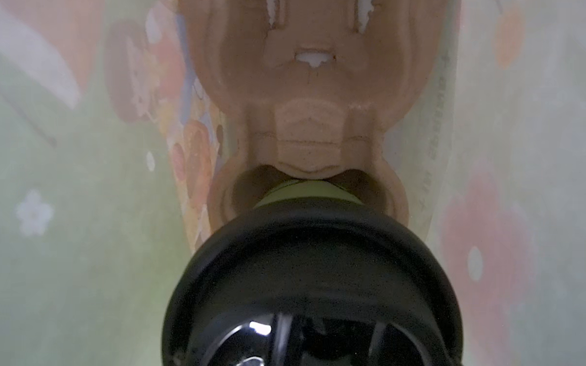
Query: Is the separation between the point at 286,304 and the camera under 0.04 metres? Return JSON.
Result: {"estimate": false}
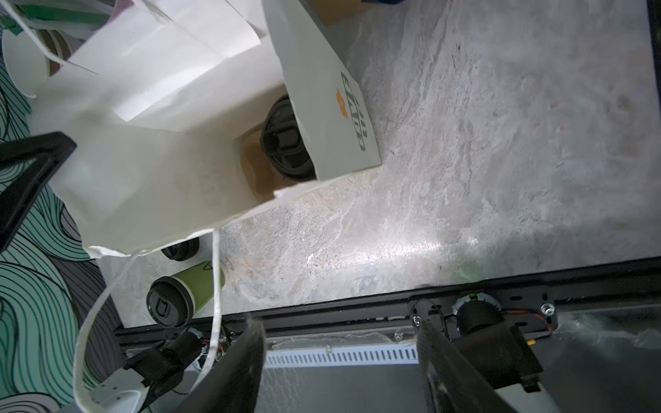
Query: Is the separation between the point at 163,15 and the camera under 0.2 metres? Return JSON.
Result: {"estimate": true}
